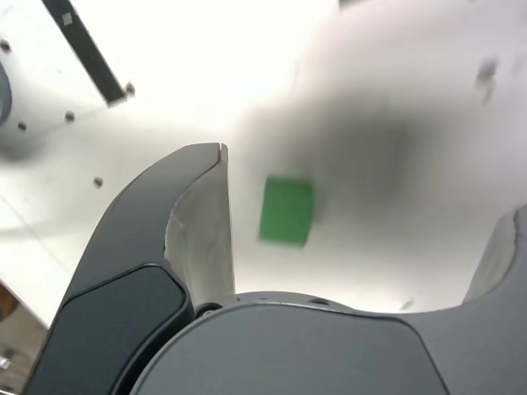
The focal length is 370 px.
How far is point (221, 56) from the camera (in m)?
0.262
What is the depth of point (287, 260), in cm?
36.4
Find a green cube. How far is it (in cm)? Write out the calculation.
Location: (287, 210)
Opposite edges: (262, 207), (313, 214)
Size in pixels = √((313 - 262)² + (214 - 207)²) = 51 px
Actual size ≈ 4.5 cm
Depth = focal length · actual size / size in pixels = 370 · 4.5 / 51 = 32.6 cm
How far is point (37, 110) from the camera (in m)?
0.315
